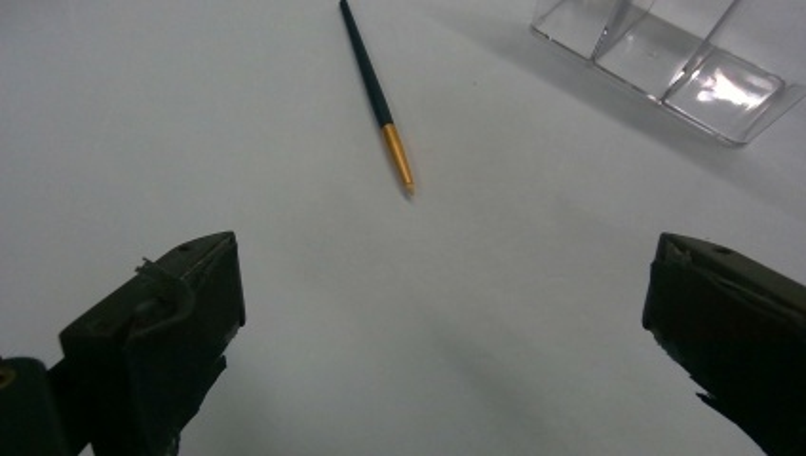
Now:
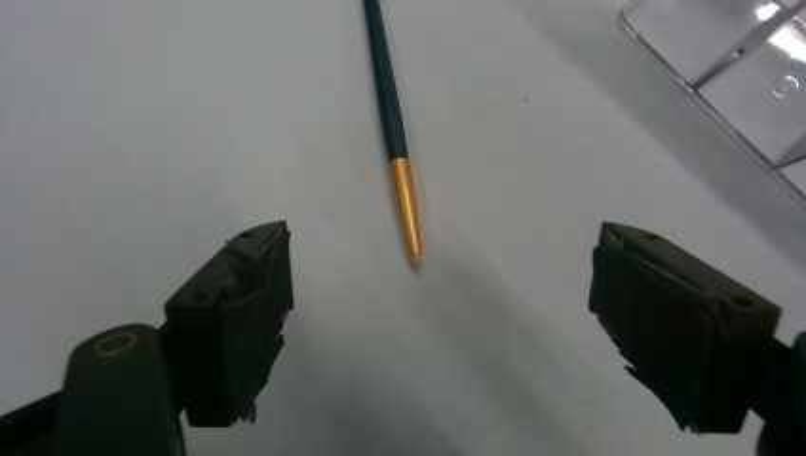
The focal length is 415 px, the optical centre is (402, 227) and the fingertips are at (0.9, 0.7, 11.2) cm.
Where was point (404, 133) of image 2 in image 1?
[387, 106]
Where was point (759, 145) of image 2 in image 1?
[647, 89]
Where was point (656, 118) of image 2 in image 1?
[571, 83]
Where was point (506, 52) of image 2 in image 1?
[455, 56]
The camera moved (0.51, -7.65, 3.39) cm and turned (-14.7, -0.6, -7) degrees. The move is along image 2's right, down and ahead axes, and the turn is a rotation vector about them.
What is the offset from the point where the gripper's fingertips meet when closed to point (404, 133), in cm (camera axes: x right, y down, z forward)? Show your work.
Same point in image 1: (387, 106)
Lens distortion: small
With the camera's turn undone = (387, 106) rotated by (14.7, 0.6, 7) degrees = (414, -22)
Shift in y = -22 - 133 = -155 px
Pixels from centre = -22 - 227 = -249 px
Depth = (focal length * move down - pixels from centre * move ahead) / shift = (415 * (-7.65) - (-249) * 3.39) / (-155) = (-3174.75 - (-844.11)) / (-155) = -2330.64 / (-155) = 15.0 cm
Right of the camera = (x - centre x) * depth / focal length = (404 - 402) * 15.0 / 415 = 0.1 cm
Down from the camera = (y - centre y) * depth / focal length = (133 - 227) * 15.0 / 415 = -3.4 cm
Offset = (right, down, depth) - fingertips = (0.1, -3.4, 15.0) - (0.9, 0.7, 11.2) = (-0.8, -4.1, 3.8) cm
Is that point where the fingertips would close? no
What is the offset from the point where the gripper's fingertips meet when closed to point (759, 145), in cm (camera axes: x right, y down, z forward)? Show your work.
Same point in image 1: (647, 89)
Lens distortion: small
With the camera's turn undone = (647, 89) rotated by (14.7, 0.6, 7) degrees = (707, -7)
Shift in y = -7 - 145 = -152 px
Pixels from centre = -7 - 227 = -234 px
Depth = (focal length * move down - pixels from centre * move ahead) / shift = (415 * (-7.65) - (-234) * 3.39) / (-152) = (-3174.75 - (-793.26)) / (-152) = -2381.49 / (-152) = 15.7 cm
Right of the camera ≈ 13.7 cm
Down from the camera ≈ -3.1 cm
Offset = (right, down, depth) - fingertips = (13.7, -3.1, 15.7) - (0.9, 0.7, 11.2) = (12.8, -3.8, 4.5) cm
Is that point where the fingertips would close? no
